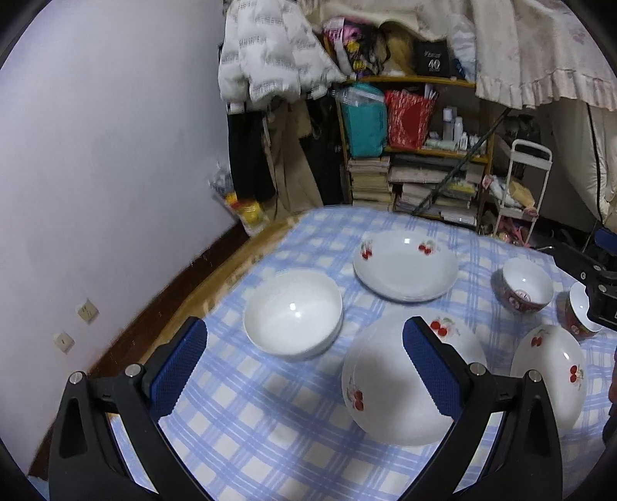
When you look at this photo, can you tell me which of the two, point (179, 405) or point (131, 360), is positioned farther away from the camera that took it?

point (131, 360)

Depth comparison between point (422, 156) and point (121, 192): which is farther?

point (422, 156)

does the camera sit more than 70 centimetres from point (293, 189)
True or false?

true

